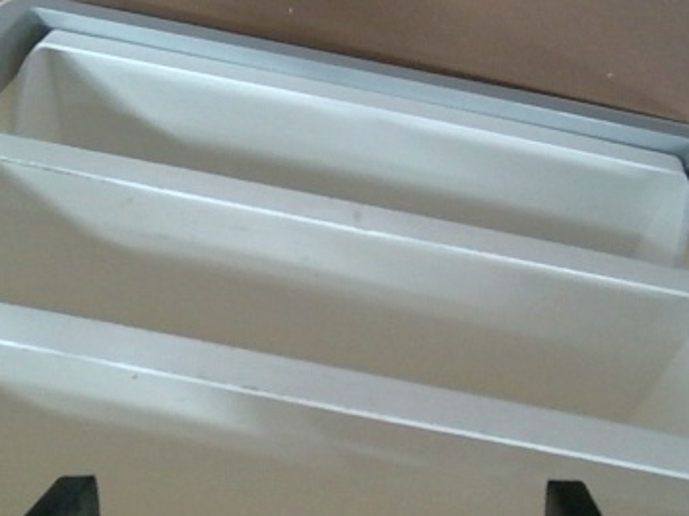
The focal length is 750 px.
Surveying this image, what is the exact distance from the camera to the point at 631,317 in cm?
23.6

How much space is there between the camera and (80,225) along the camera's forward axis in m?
0.245

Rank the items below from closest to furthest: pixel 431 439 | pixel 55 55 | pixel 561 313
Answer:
pixel 431 439, pixel 561 313, pixel 55 55

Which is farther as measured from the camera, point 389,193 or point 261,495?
point 389,193

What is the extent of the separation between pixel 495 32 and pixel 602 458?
0.543 feet

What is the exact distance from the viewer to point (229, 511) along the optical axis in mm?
213

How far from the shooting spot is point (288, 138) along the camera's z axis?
29.6cm

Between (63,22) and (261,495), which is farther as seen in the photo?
(63,22)

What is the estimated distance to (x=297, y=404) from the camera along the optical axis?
184mm

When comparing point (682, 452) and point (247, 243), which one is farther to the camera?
point (247, 243)

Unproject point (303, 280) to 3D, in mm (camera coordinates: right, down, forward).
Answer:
(-13, 7, 247)

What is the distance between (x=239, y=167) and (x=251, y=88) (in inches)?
1.49

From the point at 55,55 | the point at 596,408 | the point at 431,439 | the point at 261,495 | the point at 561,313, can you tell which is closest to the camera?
the point at 431,439

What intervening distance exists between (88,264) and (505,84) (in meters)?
0.170

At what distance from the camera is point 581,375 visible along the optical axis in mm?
256

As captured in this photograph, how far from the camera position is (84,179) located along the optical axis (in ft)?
0.772

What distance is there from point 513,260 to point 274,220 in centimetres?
7.5

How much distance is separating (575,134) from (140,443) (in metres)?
0.191

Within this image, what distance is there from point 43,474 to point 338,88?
6.53 inches

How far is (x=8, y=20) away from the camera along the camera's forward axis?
27.6 centimetres

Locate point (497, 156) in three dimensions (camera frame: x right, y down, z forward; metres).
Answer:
(0.059, -0.039, 0.287)

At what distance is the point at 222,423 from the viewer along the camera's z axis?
0.628 feet

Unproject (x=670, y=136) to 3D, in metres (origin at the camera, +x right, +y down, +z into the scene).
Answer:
(0.125, -0.047, 0.283)
